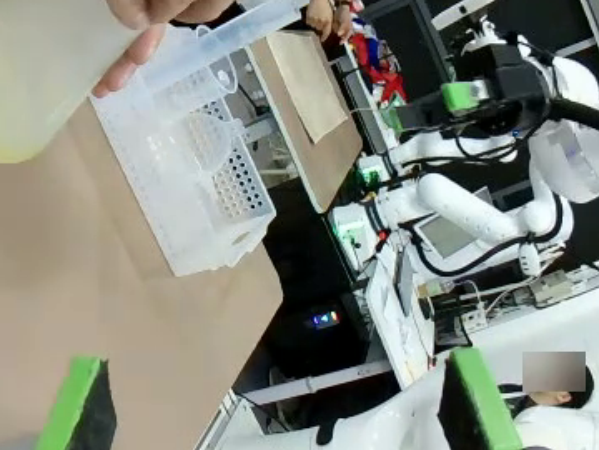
From the camera's point of view, which is nearer: pixel column 485, row 317 or pixel column 558, row 160?
[A] pixel column 558, row 160
[B] pixel column 485, row 317
A
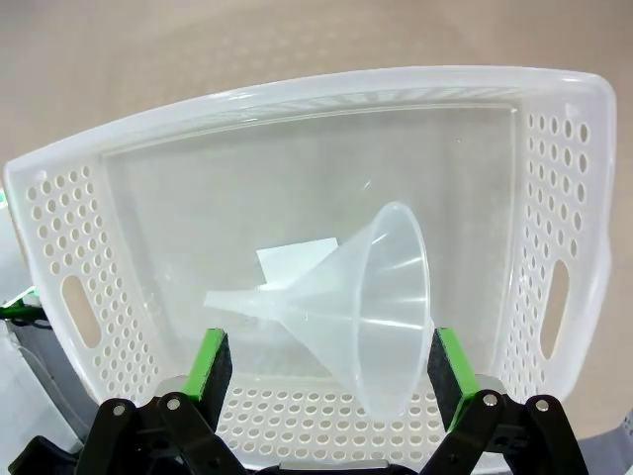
From the camera's point of view, which is nearer: pixel column 607, row 290 or pixel column 471, row 40?
[A] pixel column 471, row 40
[B] pixel column 607, row 290
A
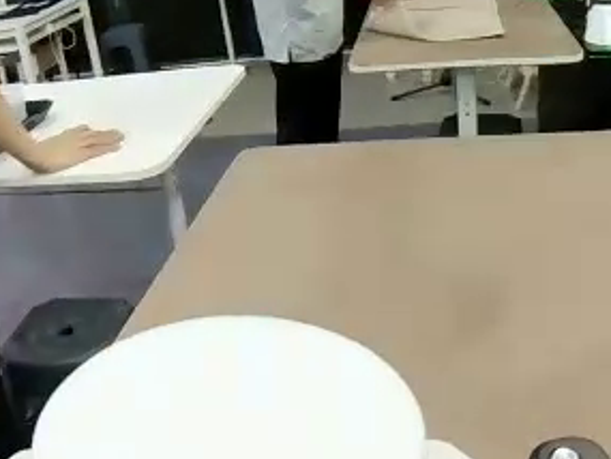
From the camera's point of view, which is nearer: pixel column 352, row 168 or pixel column 549, row 397?
[A] pixel column 352, row 168
[B] pixel column 549, row 397
B
